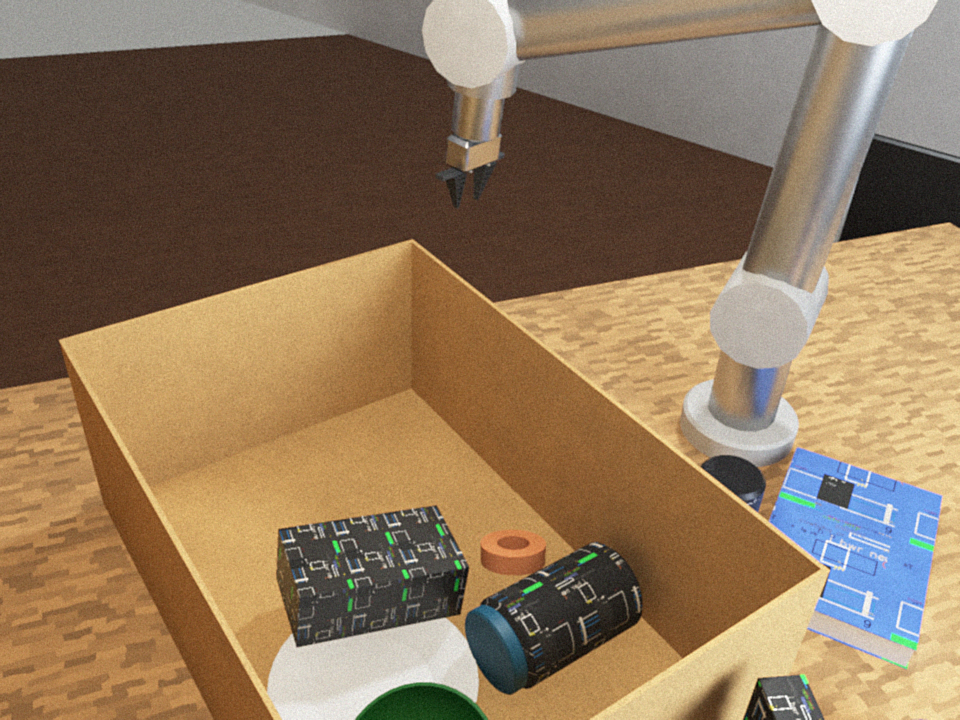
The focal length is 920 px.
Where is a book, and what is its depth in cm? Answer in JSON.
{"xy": [862, 551], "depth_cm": 97.3}
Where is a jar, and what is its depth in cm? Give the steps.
Location: (553, 617)
Edges: (475, 660), (634, 575)
Size in pixels = sqrt((634 - 475)^2 + (660 - 575)^2) = 180 px
True size: about 16.5 cm
Distance from the camera = focal length * true size / size in pixels = 920 * 16.5 / 180 = 84.3 cm
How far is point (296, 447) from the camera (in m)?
1.106
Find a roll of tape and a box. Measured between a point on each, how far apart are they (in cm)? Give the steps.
Roll of tape: pixel (513, 552), depth: about 87.6 cm
Box: pixel (369, 574), depth: about 83.8 cm
Gap across the image: about 13.3 cm
Depth gap = 87.6 - 83.8 = 3.8 cm
Straight-line distance = sqrt(gap across the image^2 + depth gap^2) = sqrt(13.3^2 + 3.8^2) = 13.8 cm
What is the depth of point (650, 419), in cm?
118.3
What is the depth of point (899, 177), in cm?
188.4
